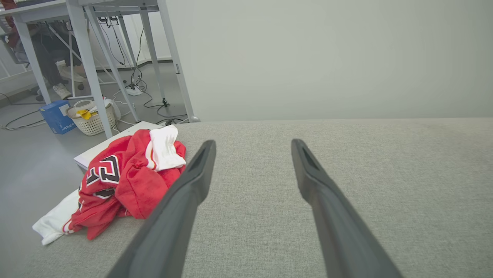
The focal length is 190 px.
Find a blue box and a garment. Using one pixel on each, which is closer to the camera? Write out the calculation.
Blue box: pixel (54, 111), depth ≈ 105.3 cm
Garment: pixel (136, 169), depth ≈ 21.6 cm
Compare the depths: 21.6 < 105.3
Closer: garment
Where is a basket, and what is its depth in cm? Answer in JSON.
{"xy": [89, 126], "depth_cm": 102.9}
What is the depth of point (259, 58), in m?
0.566
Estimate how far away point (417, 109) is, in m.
0.574
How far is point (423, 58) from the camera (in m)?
0.499
